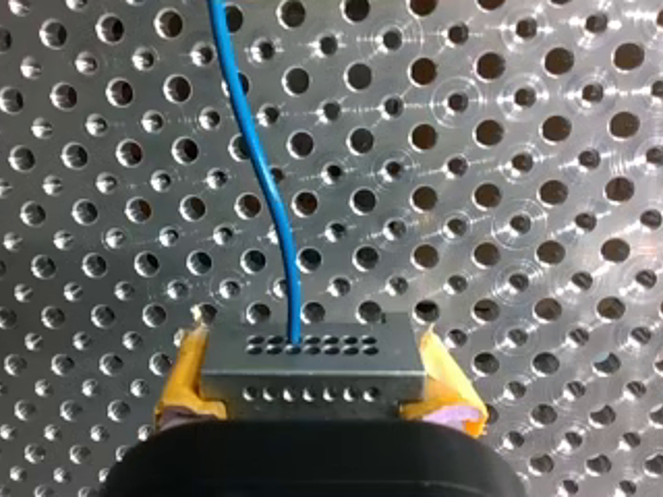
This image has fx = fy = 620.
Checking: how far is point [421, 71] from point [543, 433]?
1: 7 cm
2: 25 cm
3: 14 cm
3
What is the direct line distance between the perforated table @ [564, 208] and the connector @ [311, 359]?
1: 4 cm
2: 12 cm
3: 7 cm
2
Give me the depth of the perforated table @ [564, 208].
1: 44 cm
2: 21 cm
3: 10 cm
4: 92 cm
2
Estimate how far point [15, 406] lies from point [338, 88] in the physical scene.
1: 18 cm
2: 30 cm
1
